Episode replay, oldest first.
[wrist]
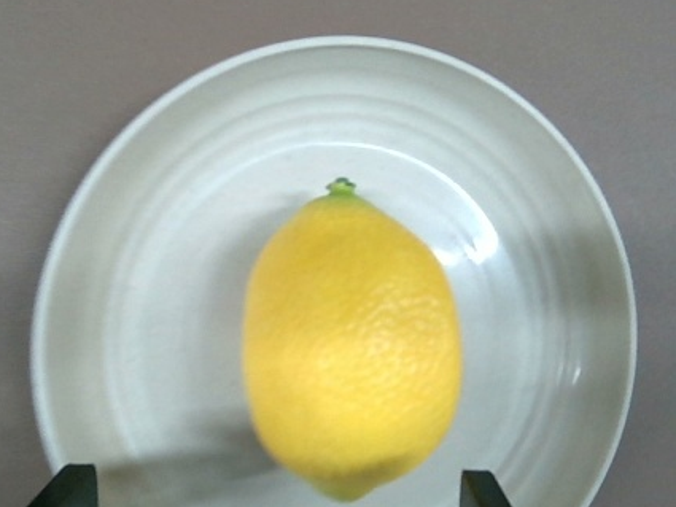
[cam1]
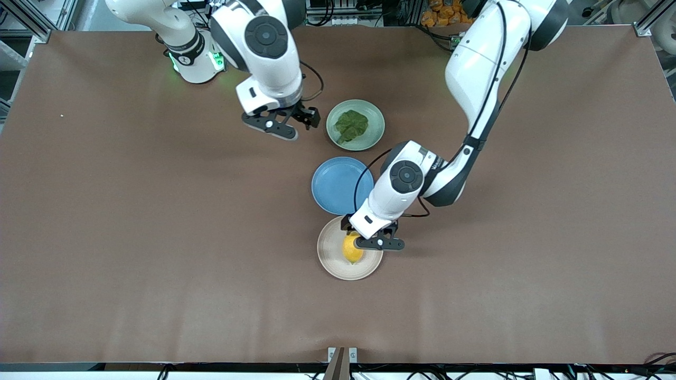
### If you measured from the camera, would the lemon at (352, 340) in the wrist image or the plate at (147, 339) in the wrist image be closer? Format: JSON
{"estimate": "lemon"}

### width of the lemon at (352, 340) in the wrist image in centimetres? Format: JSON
{"estimate_cm": 6.7}

